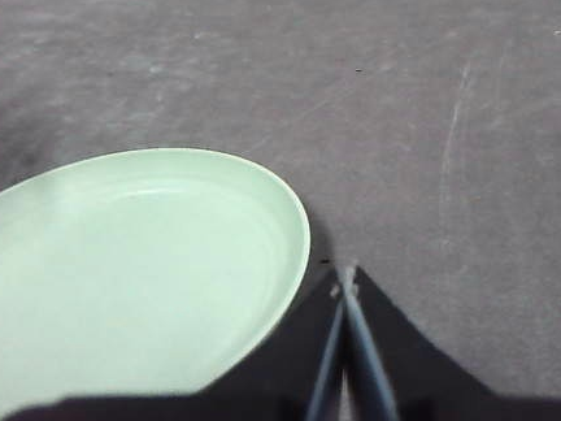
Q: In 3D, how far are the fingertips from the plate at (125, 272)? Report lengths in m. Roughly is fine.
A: about 0.21 meters
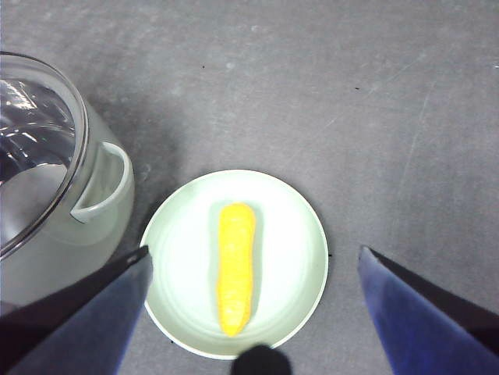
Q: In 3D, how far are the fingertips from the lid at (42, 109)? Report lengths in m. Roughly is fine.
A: about 0.36 meters
